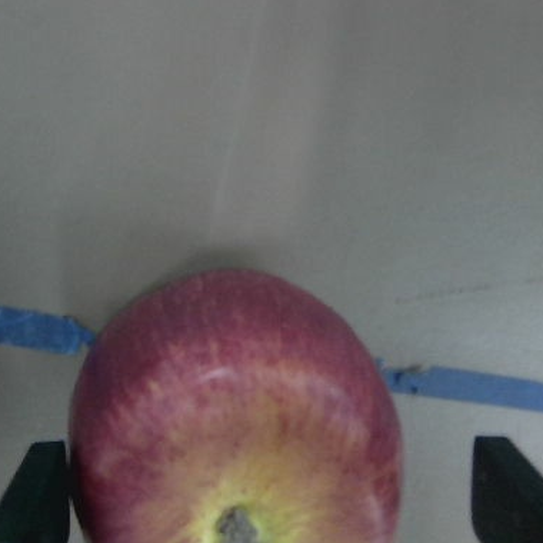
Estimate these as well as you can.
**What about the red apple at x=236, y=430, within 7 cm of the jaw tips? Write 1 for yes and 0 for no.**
1

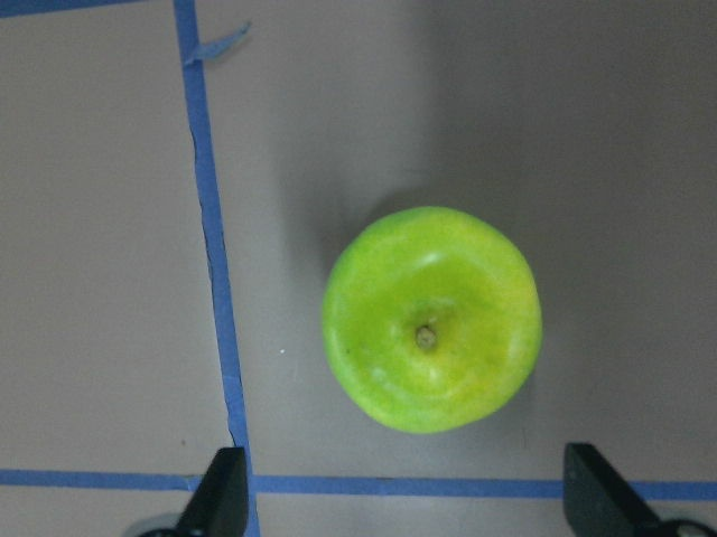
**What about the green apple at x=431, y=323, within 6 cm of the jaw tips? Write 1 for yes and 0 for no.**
1

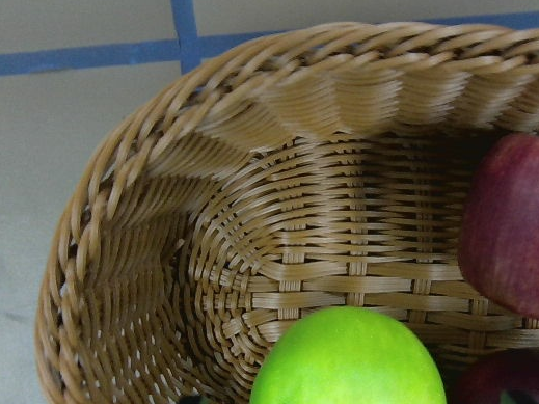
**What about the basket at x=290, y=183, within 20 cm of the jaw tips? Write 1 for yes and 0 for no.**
1

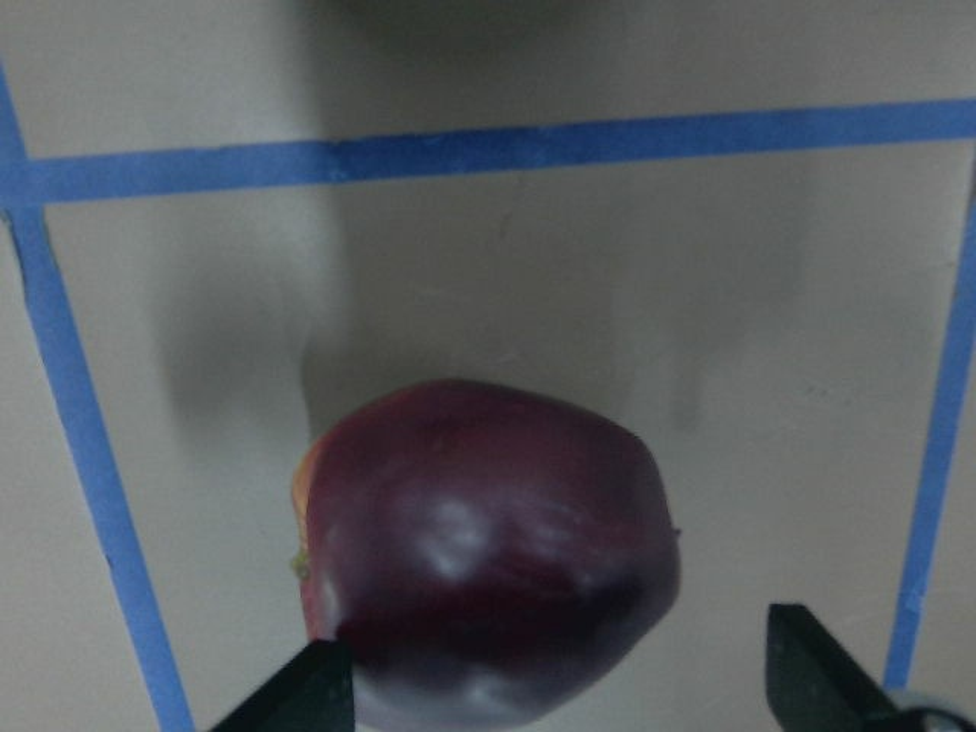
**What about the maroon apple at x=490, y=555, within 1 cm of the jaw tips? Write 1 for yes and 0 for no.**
0

